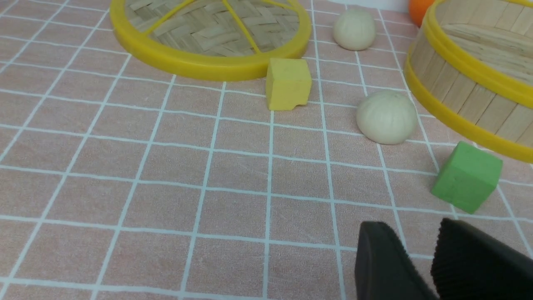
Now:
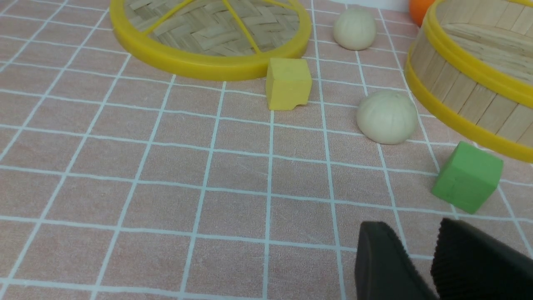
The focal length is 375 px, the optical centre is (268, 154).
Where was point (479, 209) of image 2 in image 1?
[479, 209]
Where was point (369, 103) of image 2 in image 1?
[369, 104]
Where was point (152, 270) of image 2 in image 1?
[153, 269]
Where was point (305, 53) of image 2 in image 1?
[305, 53]
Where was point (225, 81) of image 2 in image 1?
[225, 82]
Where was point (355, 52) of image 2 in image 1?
[355, 53]
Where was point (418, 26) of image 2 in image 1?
[417, 26]
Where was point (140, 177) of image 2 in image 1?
[141, 177]
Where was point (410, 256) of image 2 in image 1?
[410, 255]
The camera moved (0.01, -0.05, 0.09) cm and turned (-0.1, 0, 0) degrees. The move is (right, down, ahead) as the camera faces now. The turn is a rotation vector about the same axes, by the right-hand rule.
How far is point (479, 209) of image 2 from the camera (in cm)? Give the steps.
In image 1: (479, 209)
Lens distortion: small
Corrected for the turn = (479, 209) rotated by (0.1, 0, 0) degrees = (479, 208)
Shift in y = 208 − 209 = -1 px, too small to triangulate
Estimated depth ≈ 30.0 cm
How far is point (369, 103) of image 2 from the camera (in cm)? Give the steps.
In image 1: (369, 104)
Lens distortion: small
Corrected for the turn = (369, 104) rotated by (0.1, 0, 0) degrees = (369, 103)
Shift in x = 369 − 369 = 0 px, too small to triangulate
Estimated depth ≈ 33.5 cm
